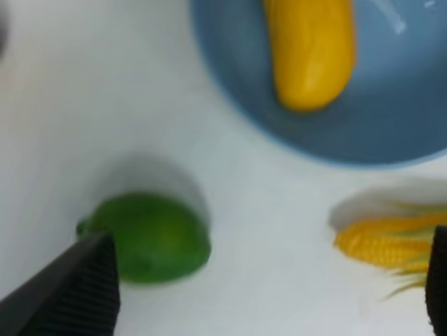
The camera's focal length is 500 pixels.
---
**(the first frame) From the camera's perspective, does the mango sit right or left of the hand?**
Right.

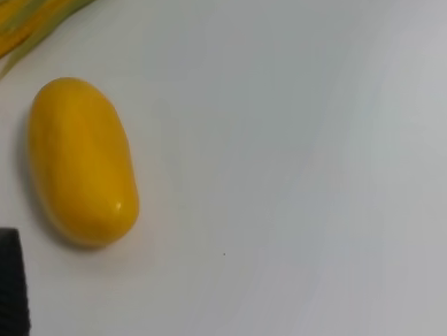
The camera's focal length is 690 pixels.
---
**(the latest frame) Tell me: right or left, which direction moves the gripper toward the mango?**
Left.

